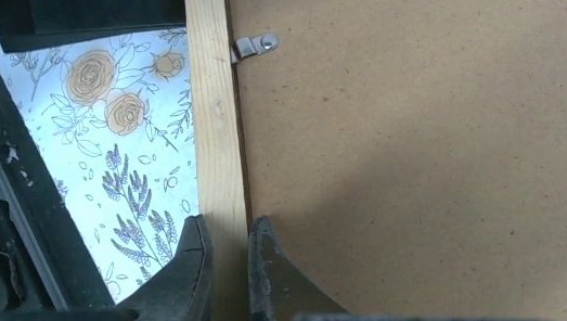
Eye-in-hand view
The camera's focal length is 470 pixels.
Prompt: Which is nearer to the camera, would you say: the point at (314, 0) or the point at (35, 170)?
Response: The point at (314, 0) is the nearer one.

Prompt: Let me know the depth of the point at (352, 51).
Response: Somewhere near 18.1 centimetres.

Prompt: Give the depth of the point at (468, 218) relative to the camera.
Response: Close to 16.0 centimetres.

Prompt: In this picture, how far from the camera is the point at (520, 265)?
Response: Maybe 15.4 centimetres.

